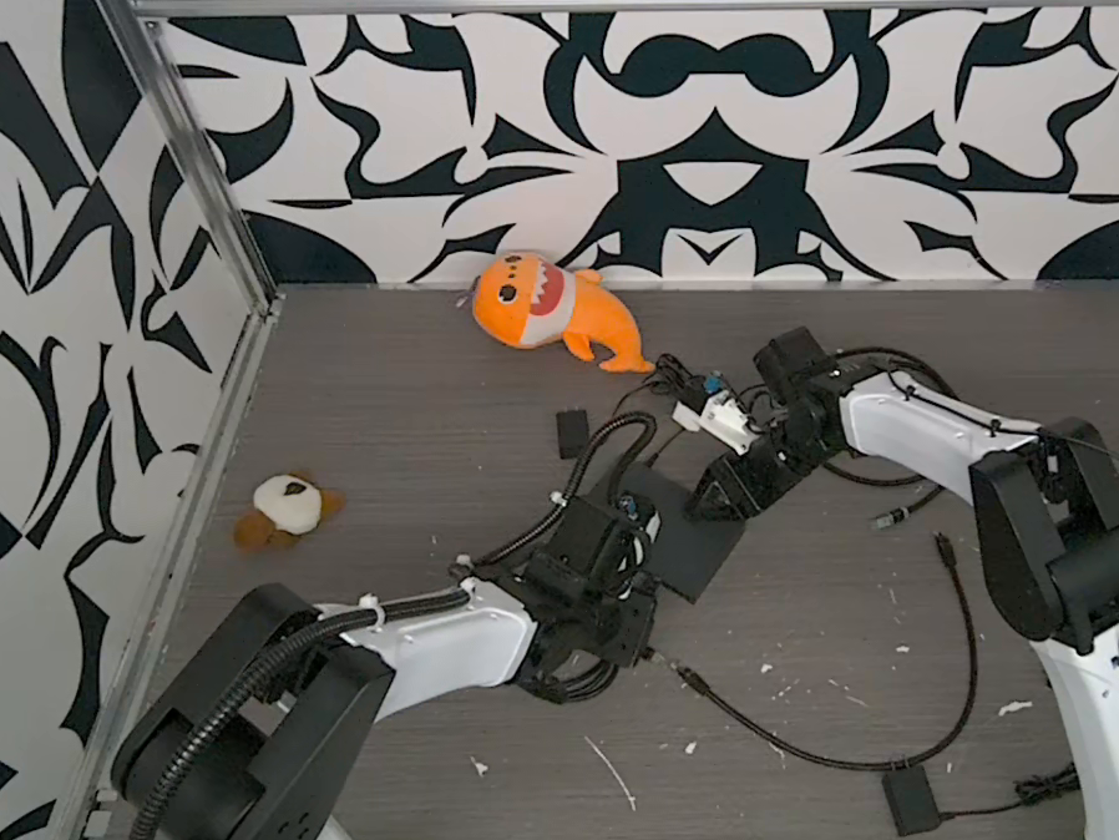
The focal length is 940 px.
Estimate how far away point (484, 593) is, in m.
0.650
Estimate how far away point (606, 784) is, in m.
0.849
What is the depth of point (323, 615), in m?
0.510
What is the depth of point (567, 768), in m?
0.858
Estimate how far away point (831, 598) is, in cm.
96.6
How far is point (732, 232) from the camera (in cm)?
123.7
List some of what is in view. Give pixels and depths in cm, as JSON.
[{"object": "small brown plush toy", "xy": [285, 504], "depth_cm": 99.2}, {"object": "black braided ethernet cable", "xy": [704, 692], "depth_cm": 89.7}, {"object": "orange plush fish toy", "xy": [526, 300], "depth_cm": 110.9}]
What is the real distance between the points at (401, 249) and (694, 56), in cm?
46.8
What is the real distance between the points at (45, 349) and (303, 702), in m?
0.591
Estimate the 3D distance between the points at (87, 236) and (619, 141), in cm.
56.9
